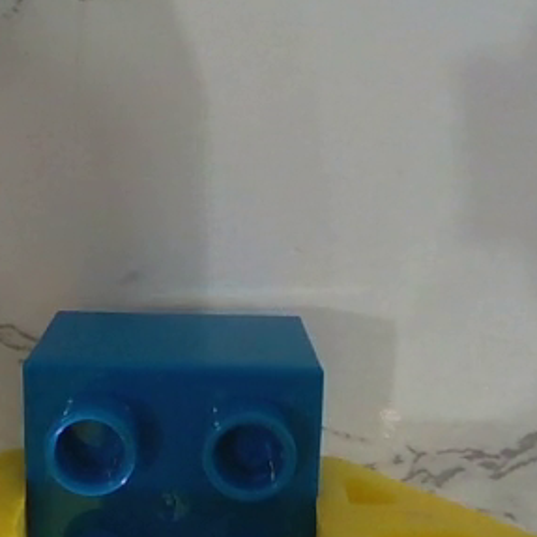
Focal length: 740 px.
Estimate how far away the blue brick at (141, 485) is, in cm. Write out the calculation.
Actual size ~ 3.1 cm
Opposite edges: (27, 485), (317, 485)
Apparent size = 317 - 27 = 290 px
Distance = focal length * actual size / apparent size = 740 * 3.1 / 290 = 7.9 cm
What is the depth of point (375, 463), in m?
0.10
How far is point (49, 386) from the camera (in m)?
0.08
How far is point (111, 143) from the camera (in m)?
0.10
